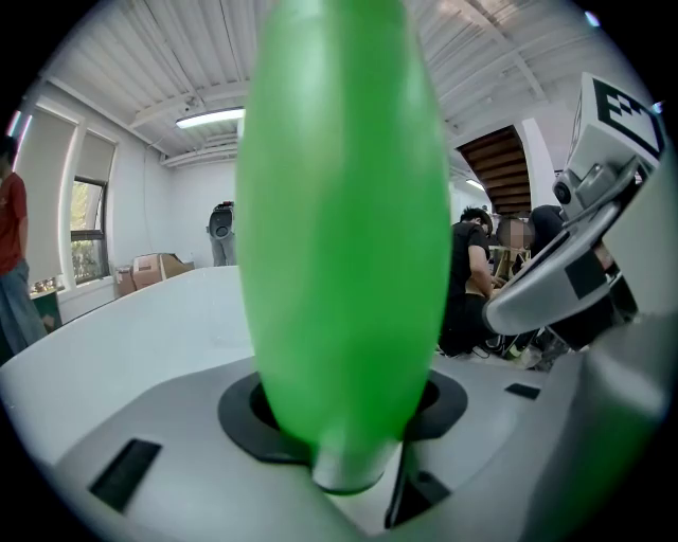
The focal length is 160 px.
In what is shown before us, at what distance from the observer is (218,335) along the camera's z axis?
747 mm

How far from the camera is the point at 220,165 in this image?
7.878ft

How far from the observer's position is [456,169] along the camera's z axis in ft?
9.572

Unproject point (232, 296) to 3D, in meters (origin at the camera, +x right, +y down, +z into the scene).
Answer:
(-0.609, 0.162, 0.823)

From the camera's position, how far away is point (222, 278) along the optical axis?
82.8 cm

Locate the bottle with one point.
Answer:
[339, 213]

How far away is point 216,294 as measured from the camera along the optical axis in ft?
2.613

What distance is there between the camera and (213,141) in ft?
6.480

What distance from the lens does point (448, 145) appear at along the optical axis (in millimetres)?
2116

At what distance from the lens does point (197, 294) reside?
0.702m
